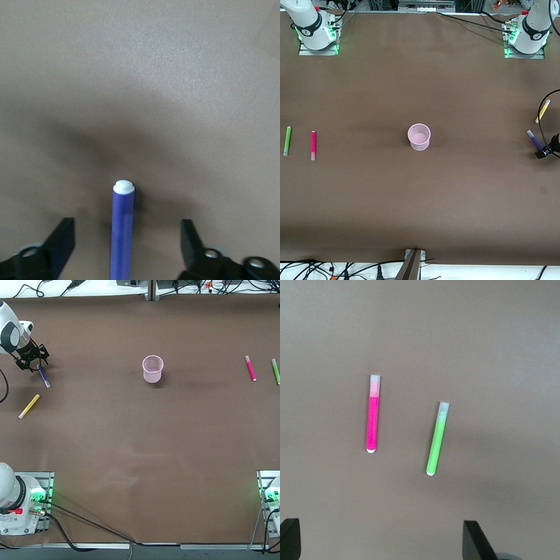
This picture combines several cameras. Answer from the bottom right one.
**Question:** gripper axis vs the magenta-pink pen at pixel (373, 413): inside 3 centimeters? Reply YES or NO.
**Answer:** NO

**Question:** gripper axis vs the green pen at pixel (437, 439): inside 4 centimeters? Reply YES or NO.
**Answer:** NO

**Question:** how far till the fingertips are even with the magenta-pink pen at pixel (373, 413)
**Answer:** Roughly 30.8 centimeters.

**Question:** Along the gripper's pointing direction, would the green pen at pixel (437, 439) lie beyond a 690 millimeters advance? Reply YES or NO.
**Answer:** NO

